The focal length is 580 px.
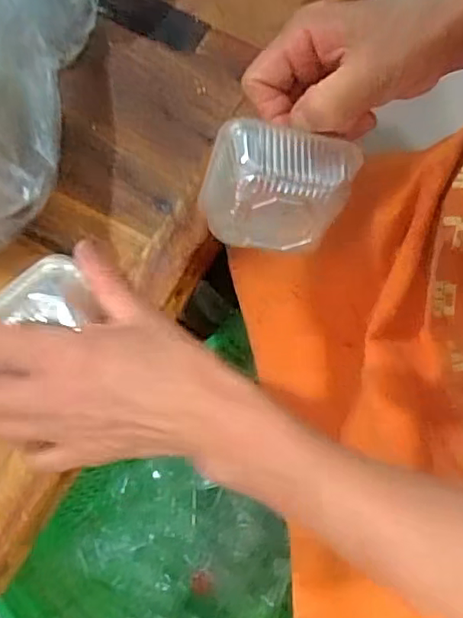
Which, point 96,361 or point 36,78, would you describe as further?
point 36,78

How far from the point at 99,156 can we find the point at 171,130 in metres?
0.050

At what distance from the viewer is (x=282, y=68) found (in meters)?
0.264

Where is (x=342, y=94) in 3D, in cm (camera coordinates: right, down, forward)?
(5.0, -9.5, 24.9)

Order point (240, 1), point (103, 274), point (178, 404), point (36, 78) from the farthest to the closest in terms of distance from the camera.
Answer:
point (240, 1), point (36, 78), point (103, 274), point (178, 404)

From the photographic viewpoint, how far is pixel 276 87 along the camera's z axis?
10.66 inches

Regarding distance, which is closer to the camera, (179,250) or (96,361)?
(96,361)

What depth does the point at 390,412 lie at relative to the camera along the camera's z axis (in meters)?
0.452

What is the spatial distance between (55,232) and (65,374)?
144mm

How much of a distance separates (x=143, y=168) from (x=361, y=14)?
0.182m

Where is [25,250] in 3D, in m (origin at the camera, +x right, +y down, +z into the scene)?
(-0.129, -0.038, 0.393)

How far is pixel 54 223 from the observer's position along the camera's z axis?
15.41 inches

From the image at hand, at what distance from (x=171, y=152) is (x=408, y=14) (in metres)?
0.183

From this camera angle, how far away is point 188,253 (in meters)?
0.374

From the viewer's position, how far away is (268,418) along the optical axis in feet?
0.878

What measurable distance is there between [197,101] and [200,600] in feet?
2.339

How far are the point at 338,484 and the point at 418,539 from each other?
0.043m

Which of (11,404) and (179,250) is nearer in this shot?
(11,404)

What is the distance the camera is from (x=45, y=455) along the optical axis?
306 millimetres

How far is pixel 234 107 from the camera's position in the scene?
39.5 cm

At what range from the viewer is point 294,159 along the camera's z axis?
0.889 feet

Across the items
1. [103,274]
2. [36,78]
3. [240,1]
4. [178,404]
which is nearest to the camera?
[178,404]

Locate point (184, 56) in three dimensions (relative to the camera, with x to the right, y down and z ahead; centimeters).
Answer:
(-3.0, -17.4, 40.2)
